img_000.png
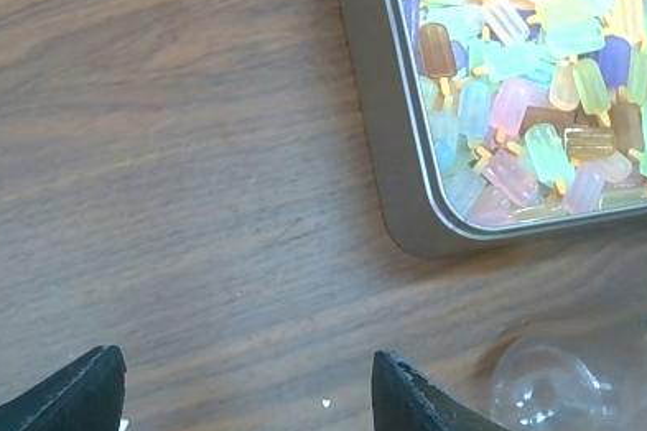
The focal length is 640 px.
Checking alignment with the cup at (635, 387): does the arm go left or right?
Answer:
right
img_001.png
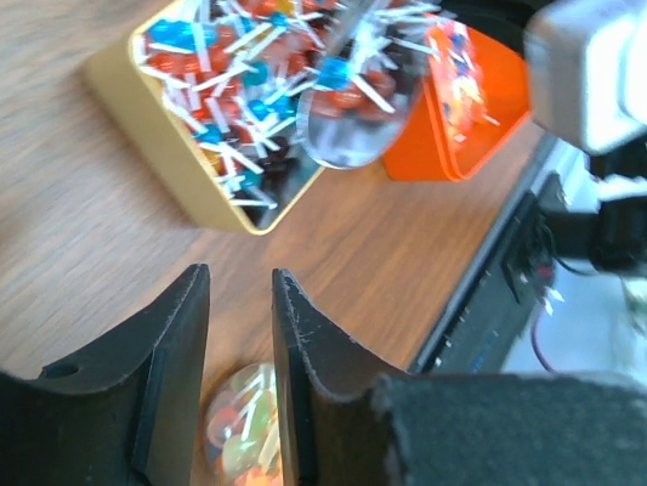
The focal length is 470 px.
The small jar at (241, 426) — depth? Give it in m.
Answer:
0.253
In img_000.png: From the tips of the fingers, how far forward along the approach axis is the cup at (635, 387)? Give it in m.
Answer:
0.075
